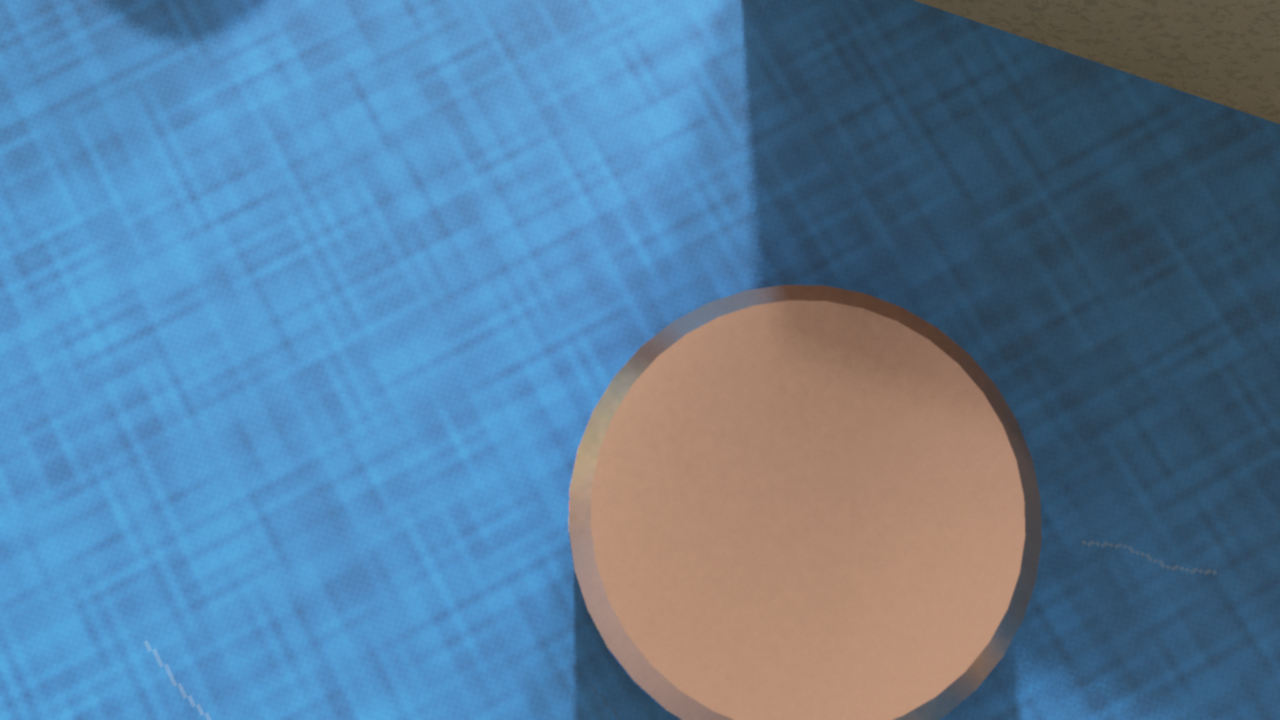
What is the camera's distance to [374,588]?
29.8 centimetres

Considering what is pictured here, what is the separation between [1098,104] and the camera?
321 millimetres

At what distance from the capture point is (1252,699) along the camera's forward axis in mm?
295

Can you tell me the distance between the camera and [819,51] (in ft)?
1.060

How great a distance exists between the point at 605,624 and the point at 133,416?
11.0 cm

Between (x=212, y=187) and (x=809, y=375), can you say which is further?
(x=212, y=187)

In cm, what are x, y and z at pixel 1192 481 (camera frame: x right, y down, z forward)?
(11.1, 2.4, 30.4)

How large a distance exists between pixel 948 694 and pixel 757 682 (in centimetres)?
3.3

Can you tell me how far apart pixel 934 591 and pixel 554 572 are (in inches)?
3.02

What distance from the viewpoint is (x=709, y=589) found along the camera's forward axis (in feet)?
0.866

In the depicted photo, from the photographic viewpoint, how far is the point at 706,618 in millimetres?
263

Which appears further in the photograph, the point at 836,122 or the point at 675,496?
the point at 836,122

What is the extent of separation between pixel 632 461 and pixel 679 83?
3.68 inches

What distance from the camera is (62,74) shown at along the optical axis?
32.0 centimetres

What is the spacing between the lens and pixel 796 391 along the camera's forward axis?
272 millimetres

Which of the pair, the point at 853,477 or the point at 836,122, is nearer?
the point at 853,477

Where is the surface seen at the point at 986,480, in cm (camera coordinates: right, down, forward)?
(6.2, 2.1, 26.8)

